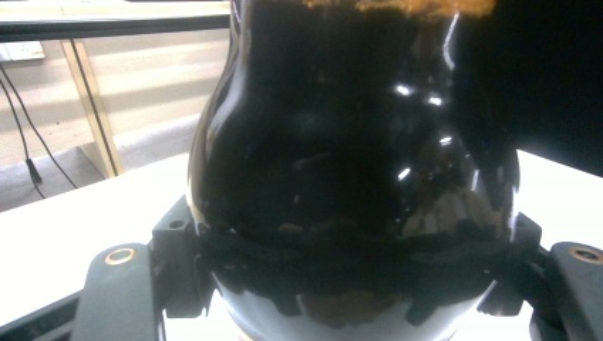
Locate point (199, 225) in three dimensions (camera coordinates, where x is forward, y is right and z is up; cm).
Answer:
(7.2, -2.4, -1.3)

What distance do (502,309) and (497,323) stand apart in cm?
18.0

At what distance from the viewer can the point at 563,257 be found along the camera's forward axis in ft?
0.211

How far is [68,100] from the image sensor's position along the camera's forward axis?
1.118 meters

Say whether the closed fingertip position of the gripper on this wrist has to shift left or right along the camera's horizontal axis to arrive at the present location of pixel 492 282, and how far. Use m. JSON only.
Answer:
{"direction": "right", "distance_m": 0.035}

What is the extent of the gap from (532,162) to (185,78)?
1354 mm

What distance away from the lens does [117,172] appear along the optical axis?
1363 mm

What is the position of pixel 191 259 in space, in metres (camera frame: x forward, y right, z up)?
(0.075, -0.027, -0.022)

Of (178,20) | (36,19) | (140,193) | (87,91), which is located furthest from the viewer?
(87,91)

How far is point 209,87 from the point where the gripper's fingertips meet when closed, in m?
1.517

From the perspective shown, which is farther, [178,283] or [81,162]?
[81,162]

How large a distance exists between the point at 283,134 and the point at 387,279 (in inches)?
1.38

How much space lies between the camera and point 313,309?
0.066m

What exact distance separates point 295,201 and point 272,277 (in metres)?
0.019

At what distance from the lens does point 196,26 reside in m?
0.947

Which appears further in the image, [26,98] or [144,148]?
[144,148]

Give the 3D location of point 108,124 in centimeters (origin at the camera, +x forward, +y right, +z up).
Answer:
(125.5, -79.0, 19.1)

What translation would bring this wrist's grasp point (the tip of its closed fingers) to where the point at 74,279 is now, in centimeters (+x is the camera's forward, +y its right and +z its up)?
(11.7, -18.1, -7.4)

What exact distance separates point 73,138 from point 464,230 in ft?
4.784

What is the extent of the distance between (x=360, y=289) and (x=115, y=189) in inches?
14.68

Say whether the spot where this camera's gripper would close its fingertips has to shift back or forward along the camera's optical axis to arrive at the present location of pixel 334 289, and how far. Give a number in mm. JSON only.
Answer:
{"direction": "back", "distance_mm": 51}

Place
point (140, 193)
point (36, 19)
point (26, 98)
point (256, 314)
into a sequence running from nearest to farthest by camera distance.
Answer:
point (256, 314)
point (140, 193)
point (36, 19)
point (26, 98)

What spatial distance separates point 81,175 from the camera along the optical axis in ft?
4.609

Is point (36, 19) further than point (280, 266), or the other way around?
point (36, 19)

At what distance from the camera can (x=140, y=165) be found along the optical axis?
150.3 centimetres

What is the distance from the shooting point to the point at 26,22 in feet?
2.273

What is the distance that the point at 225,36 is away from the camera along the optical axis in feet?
4.707
